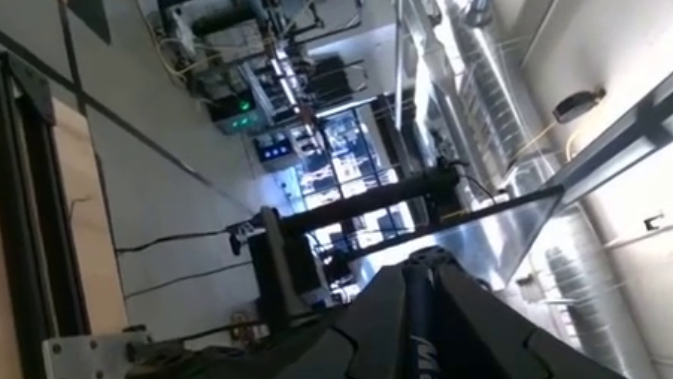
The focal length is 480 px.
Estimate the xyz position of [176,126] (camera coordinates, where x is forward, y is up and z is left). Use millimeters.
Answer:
(3866, 487, 1226)

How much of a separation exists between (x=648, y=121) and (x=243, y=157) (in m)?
4.39

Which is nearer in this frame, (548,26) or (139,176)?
(139,176)

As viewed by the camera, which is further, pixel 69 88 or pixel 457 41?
pixel 457 41

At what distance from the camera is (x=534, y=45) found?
395.5 cm

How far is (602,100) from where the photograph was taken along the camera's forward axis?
3.24 m

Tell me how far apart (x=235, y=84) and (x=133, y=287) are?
2920 millimetres

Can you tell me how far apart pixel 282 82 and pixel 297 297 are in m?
4.39

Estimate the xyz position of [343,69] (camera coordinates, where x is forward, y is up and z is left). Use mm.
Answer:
(5360, 1312, -94)

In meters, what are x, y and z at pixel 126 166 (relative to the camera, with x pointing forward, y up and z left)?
(2.784, 0.125, 1.162)

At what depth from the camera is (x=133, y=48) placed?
353.2 centimetres

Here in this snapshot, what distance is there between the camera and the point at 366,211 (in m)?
1.03

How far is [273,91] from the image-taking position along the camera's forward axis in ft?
17.03

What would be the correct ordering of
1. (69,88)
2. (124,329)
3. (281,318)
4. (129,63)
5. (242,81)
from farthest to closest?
1. (242,81)
2. (129,63)
3. (69,88)
4. (281,318)
5. (124,329)

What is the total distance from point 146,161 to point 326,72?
273.1cm

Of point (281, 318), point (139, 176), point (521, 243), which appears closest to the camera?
point (281, 318)

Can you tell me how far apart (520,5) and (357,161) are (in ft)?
7.41

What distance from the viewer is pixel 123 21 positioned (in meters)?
3.53

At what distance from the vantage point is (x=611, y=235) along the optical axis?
11.914ft

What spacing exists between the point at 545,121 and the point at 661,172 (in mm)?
1234

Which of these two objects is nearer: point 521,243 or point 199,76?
point 521,243

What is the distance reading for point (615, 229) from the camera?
11.622 feet

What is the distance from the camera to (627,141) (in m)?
1.96
